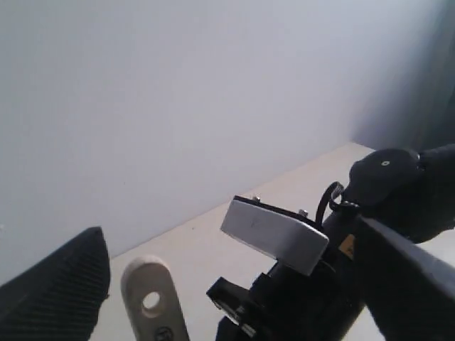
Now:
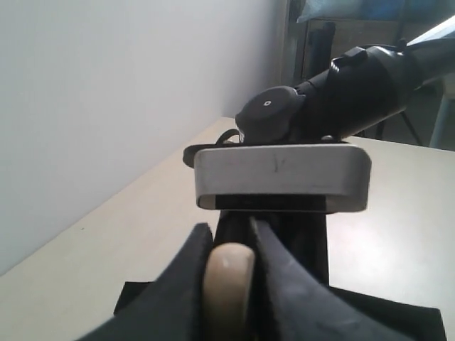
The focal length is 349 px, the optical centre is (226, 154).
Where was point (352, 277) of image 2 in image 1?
out of view
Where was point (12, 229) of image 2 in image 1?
[144, 214]
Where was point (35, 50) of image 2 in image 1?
[192, 68]
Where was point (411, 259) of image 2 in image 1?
out of view
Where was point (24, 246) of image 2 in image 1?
[151, 229]
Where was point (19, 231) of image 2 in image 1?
[149, 217]
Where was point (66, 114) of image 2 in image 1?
[205, 124]
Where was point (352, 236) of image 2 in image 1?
out of view
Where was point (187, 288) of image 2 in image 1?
on the gripper
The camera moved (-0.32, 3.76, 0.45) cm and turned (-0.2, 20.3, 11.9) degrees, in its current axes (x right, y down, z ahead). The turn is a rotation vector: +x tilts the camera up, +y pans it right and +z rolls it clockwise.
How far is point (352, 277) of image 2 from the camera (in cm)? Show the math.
In image 1: out of view, so can't triangulate
Depth ≈ 48.7 cm
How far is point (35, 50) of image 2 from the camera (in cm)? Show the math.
In image 1: (192, 68)
Lens distortion: small
Without the rotation = (192, 68) rotated by (0.2, -20.3, -11.9) degrees = (37, 80)
Disparity in y = 80 - 50 = 30 px
Pixels from centre = 80 - 154 = -74 px
Depth = (focal length × move down - pixels from centre × move ahead) / disparity = (349 × 3.76 - (-74) × 0.45) / 30 = (1312.24 - (-33.3)) / 30 = 1345.54 / 30 = 44.9 cm
